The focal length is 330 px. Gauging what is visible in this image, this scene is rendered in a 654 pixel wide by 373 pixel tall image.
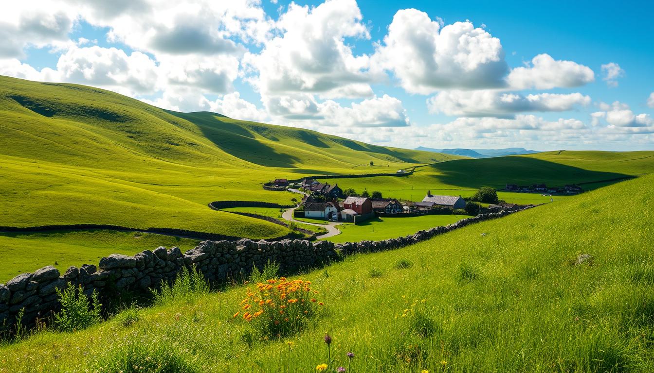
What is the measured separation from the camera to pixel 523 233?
43.4 ft

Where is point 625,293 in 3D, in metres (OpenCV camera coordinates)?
(4.15, 1.49, 4.60)

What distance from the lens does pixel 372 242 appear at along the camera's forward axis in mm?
23781

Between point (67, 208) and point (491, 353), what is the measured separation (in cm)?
6169

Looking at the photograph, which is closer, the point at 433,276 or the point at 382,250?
the point at 433,276

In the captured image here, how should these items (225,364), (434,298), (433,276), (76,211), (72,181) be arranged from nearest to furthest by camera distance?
(225,364) < (434,298) < (433,276) < (76,211) < (72,181)

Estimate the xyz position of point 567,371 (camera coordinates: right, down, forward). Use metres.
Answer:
(2.61, 2.01, 3.58)

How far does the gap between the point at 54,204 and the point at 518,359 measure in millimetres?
64356

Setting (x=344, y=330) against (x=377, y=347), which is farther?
(x=344, y=330)

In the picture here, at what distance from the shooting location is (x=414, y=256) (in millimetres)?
14656

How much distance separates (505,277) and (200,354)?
20.2ft

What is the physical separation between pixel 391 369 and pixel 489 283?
12.3 feet

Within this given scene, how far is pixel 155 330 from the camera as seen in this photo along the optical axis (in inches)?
264

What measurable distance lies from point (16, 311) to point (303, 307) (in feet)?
32.5

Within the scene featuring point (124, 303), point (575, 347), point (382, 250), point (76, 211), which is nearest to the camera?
point (575, 347)

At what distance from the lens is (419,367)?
3908mm

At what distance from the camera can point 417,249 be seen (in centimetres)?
1838

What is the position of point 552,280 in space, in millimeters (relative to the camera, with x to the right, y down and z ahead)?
(4284, 1798, 6281)

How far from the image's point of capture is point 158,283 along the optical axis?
549 inches

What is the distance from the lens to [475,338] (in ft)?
14.8

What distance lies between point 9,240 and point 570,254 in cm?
5156

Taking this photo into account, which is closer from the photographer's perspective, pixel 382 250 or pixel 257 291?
pixel 257 291

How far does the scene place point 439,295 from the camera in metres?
6.54
